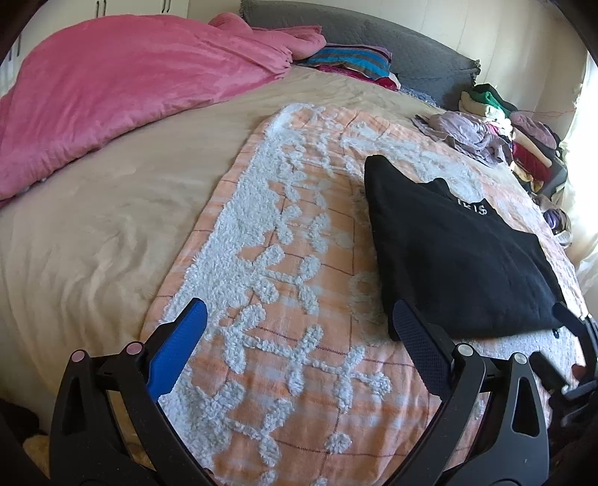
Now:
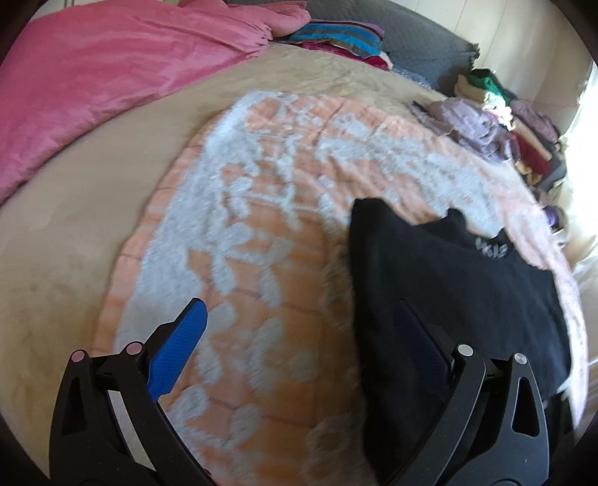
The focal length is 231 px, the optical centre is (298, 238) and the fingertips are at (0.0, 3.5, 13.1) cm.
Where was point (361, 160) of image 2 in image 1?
[371, 150]
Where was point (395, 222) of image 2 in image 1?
[390, 168]
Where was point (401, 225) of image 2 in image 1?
[395, 172]
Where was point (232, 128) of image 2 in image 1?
[281, 126]
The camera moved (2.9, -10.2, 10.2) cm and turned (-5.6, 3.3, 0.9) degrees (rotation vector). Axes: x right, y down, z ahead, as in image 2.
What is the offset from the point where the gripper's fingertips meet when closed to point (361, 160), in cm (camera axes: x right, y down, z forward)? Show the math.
Same point in image 1: (371, 150)
Lens distortion: too large to triangulate
Depth by eye ≈ 27.8 cm
Right of the camera ≈ 8.1 cm
Down from the camera ≈ -9.9 cm
From the fingertips = (right, down, depth) − fingertips = (8.1, -9.9, 27.8) − (0.0, 3.5, 13.1) = (8.1, -13.4, 14.7) cm
Between the fingers? no
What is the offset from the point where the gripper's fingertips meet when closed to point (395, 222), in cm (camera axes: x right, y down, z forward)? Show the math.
Same point in image 1: (390, 168)
Lens distortion: too large to triangulate
Depth by eye ≈ 15.4 cm
Right of the camera ≈ 6.9 cm
Down from the camera ≈ -1.1 cm
From the fingertips = (right, down, depth) − fingertips = (6.9, -1.1, 15.4) − (0.0, 3.5, 13.1) = (6.9, -4.6, 2.3) cm
Between the fingers? no
